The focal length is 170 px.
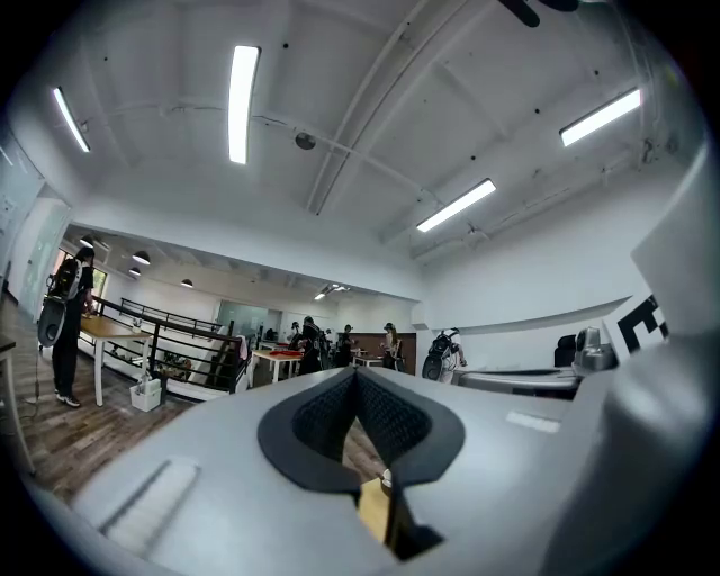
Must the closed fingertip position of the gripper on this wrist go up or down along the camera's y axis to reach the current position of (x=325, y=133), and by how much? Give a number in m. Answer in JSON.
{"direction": "up", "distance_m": 2.181}

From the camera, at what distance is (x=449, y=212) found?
2132 millimetres

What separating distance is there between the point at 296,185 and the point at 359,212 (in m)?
1.353

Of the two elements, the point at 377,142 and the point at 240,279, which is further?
the point at 240,279

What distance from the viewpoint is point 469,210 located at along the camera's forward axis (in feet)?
9.171

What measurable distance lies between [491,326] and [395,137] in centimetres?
365.4

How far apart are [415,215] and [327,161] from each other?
196.2 cm

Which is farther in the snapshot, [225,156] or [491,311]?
[491,311]

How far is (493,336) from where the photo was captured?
2.703 metres

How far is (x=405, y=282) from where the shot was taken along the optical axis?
4.041 metres

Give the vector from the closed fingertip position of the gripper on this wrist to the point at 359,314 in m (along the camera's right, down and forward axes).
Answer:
(0.091, 1.081, 6.356)

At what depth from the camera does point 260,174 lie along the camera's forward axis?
2.534 m

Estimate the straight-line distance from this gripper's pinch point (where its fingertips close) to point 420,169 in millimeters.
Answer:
3016

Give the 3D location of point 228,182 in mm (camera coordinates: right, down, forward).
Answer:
(-2478, -1988, 2528)

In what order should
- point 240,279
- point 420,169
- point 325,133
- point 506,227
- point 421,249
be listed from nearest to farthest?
point 325,133 < point 420,169 < point 506,227 < point 421,249 < point 240,279

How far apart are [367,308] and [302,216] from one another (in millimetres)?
4176

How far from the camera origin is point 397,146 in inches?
77.77

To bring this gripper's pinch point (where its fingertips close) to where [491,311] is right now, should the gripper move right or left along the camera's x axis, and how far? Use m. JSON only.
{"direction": "right", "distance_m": 2.614}

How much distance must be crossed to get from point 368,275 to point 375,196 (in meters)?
1.579

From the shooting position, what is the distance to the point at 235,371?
2029 millimetres

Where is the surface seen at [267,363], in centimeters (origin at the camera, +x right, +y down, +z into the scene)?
(-302.9, 267.4, 504.9)

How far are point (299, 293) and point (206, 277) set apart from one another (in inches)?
130.83

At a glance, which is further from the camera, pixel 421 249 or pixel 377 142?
pixel 421 249

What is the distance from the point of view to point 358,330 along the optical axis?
6.219 m

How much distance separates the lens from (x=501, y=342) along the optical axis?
100.34 inches

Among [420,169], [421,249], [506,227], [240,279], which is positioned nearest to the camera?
[420,169]

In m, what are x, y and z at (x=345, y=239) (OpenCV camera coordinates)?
(-0.232, -0.980, 3.522)
